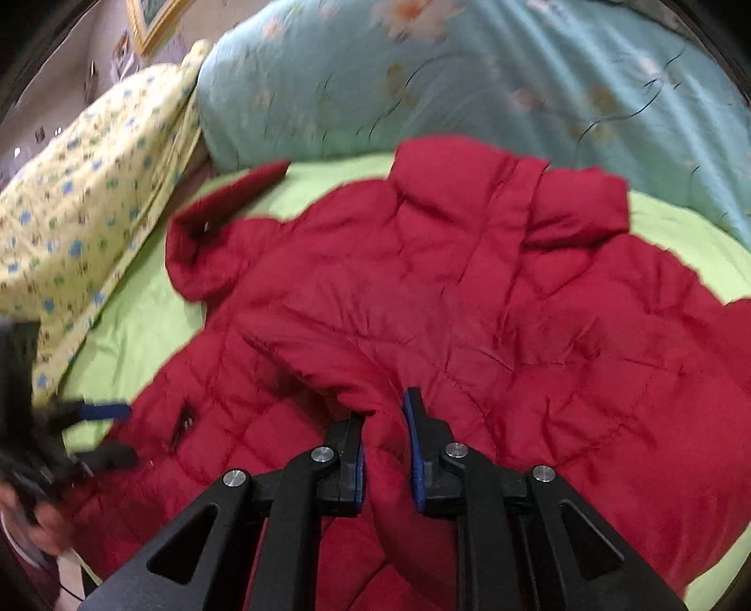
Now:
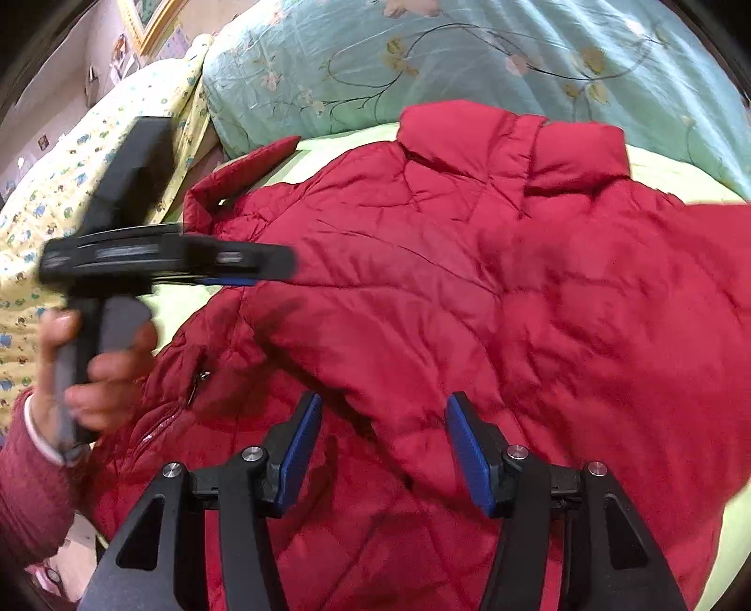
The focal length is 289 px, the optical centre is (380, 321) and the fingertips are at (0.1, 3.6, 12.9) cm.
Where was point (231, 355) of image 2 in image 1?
[214, 403]
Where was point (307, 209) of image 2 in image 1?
[294, 252]
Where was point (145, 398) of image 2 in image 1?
[127, 440]
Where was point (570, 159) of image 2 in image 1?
[571, 212]
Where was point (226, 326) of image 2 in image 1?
[209, 372]
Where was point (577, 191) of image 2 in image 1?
[575, 246]
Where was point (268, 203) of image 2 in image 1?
[253, 239]
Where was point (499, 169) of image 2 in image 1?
[496, 220]
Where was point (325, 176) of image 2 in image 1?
[313, 215]
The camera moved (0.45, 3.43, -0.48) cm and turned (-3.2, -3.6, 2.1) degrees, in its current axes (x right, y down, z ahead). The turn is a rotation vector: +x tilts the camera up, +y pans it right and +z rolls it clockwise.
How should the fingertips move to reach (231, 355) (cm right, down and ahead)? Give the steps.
In image 1: (214, 403)
Lens distortion: too large to triangulate
Estimated depth ≈ 21.5 cm
Right of the camera ≈ -12.4 cm
Down from the camera ≈ 2.8 cm
Offset = (right, down, depth) - fingertips = (-12.4, 2.8, 21.5) - (0.1, 3.6, 12.9) = (-12.5, -0.8, 8.6) cm
Would closing now pinch that exact spot? no
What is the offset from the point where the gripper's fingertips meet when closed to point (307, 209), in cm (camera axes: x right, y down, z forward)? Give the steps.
In image 1: (294, 252)
Lens distortion: too large to triangulate
Estimated depth ≈ 26.4 cm
Right of the camera ≈ -7.2 cm
Down from the camera ≈ -11.1 cm
Offset = (right, down, depth) - fingertips = (-7.2, -11.1, 26.4) - (0.1, 3.6, 12.9) = (-7.3, -14.7, 13.5) cm
Would closing now pinch that exact spot? no
